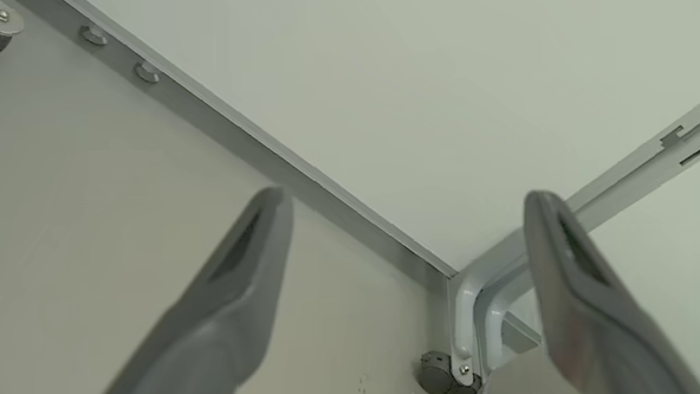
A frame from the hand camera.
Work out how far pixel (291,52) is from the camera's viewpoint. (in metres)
0.78 m
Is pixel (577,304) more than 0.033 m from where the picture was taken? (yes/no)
yes
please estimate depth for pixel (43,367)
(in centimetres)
55 cm
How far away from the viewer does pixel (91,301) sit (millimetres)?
621 mm
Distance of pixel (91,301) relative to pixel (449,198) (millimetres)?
514 mm
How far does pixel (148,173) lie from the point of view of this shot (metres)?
0.77 m
